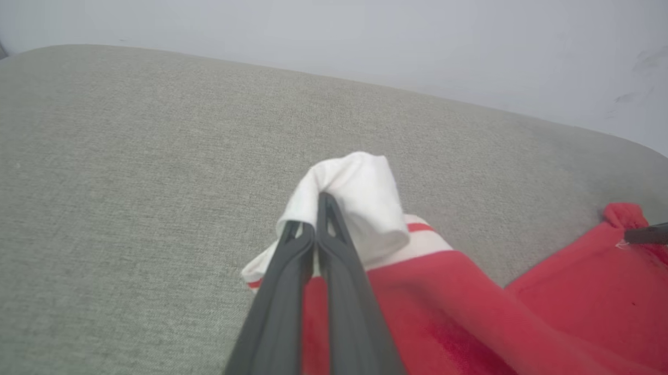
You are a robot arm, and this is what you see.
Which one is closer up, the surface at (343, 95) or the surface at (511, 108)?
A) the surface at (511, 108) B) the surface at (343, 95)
B) the surface at (343, 95)

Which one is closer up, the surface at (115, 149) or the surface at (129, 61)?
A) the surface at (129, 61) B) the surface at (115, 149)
B) the surface at (115, 149)

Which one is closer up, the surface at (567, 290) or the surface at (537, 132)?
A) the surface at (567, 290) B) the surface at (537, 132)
A) the surface at (567, 290)

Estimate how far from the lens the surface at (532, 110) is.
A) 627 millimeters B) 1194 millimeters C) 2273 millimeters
A) 627 millimeters

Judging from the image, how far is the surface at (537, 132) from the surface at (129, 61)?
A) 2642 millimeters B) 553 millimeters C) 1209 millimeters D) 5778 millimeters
B) 553 millimeters

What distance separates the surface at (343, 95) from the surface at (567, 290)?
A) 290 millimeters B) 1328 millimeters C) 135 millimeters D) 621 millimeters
A) 290 millimeters

